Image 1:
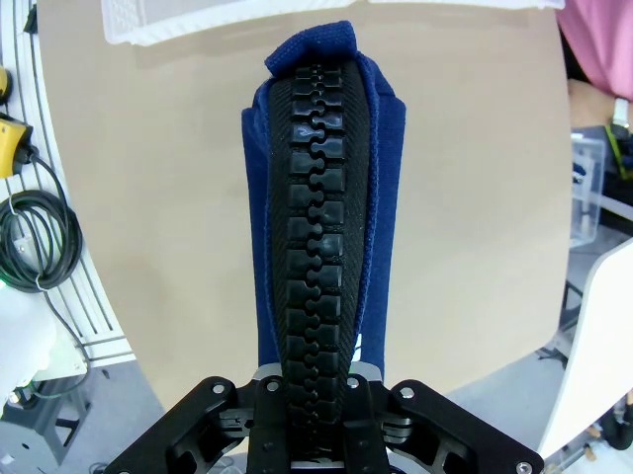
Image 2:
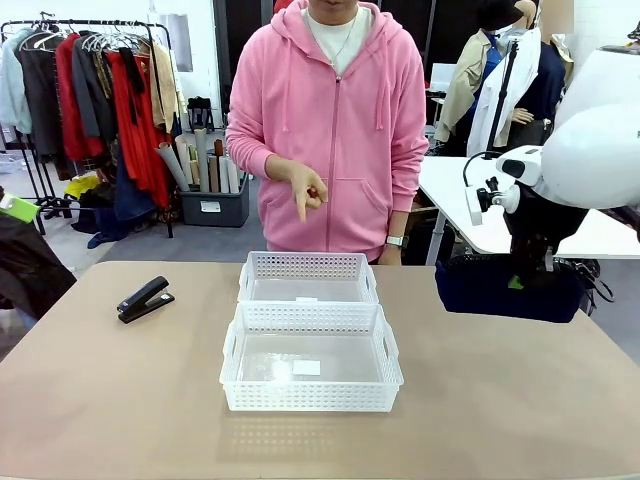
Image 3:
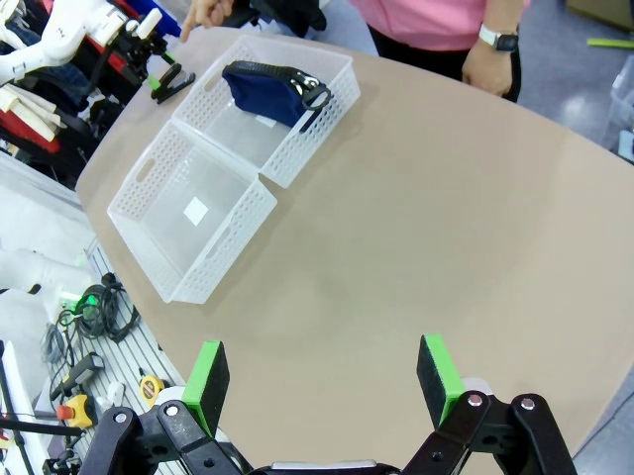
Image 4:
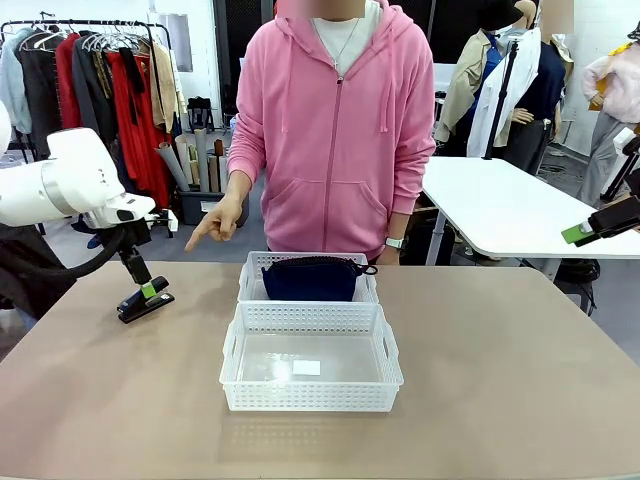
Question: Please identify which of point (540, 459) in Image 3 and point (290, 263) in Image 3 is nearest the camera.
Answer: point (540, 459) in Image 3

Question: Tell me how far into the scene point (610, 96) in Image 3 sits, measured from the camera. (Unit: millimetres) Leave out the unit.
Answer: 1138

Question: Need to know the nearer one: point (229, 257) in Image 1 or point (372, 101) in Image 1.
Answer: point (372, 101) in Image 1

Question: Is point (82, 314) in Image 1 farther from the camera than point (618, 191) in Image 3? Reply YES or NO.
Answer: YES

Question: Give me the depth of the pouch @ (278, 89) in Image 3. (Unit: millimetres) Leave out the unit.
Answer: 502

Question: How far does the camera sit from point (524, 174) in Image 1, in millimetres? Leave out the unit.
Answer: 386

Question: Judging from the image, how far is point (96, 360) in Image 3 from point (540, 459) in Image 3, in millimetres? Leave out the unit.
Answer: 967

